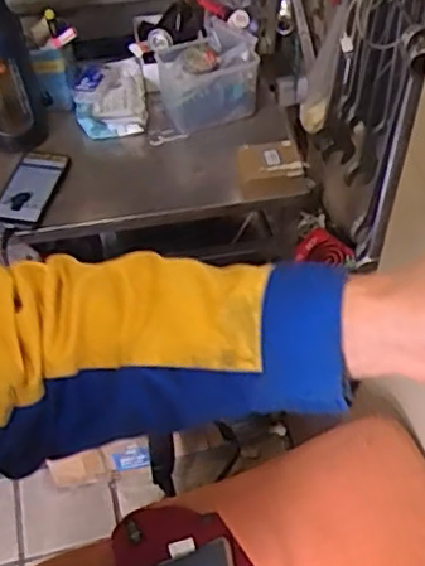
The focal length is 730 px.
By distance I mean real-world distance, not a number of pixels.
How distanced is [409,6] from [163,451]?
106.2 cm

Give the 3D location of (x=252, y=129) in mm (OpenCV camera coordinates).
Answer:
(76, -289, 1367)

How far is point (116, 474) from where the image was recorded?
1772mm

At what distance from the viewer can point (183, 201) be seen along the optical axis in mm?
1181

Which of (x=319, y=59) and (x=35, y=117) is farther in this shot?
(x=35, y=117)

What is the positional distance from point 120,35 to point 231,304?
1.211 metres

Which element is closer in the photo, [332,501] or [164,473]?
[332,501]

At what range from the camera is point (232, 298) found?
0.410 metres

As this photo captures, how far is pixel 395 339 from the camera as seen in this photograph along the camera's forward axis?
377 mm

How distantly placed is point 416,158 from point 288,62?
71.9 centimetres

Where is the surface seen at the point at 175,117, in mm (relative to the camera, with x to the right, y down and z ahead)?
(-64, -293, 1300)

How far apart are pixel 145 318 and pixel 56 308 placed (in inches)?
2.51

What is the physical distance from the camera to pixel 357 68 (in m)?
1.029

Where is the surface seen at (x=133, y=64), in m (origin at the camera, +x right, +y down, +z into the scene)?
(-0.145, -0.399, 1.345)

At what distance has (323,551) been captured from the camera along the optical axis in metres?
1.017

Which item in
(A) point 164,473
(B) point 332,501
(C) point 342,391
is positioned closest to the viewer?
(C) point 342,391

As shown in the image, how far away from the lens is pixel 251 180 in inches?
45.82

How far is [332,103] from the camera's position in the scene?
1.112 m

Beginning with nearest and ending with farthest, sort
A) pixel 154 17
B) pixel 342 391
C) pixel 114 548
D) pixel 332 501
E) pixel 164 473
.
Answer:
pixel 342 391, pixel 332 501, pixel 114 548, pixel 154 17, pixel 164 473

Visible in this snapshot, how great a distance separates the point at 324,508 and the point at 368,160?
0.541 m

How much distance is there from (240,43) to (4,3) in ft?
1.355

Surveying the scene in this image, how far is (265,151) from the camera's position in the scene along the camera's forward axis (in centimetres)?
118.3

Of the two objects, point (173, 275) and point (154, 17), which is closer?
point (173, 275)
